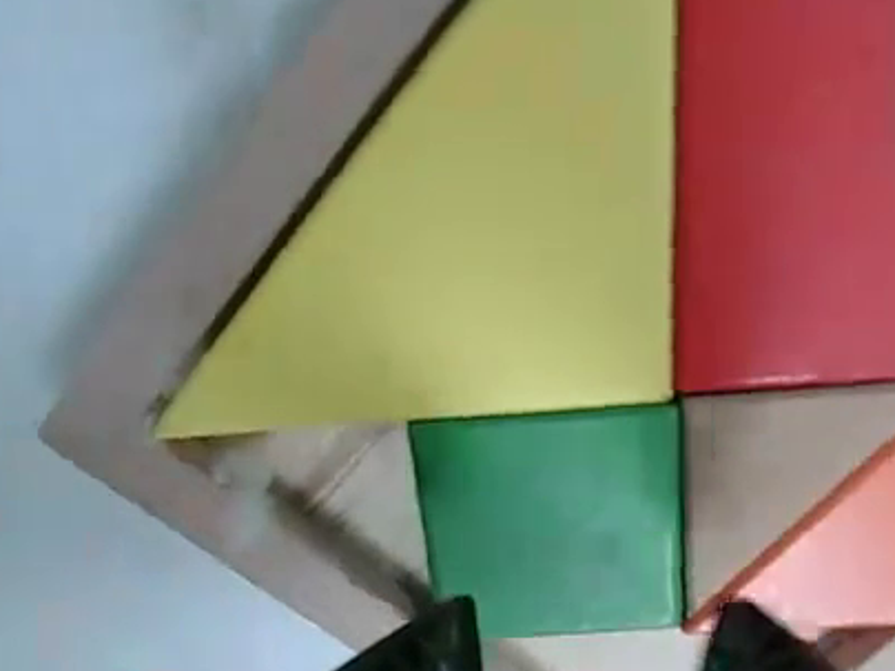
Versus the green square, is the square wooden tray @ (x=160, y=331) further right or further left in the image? left
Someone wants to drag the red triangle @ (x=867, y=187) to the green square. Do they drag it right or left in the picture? left
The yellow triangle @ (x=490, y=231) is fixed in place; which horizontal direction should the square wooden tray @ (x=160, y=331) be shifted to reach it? right
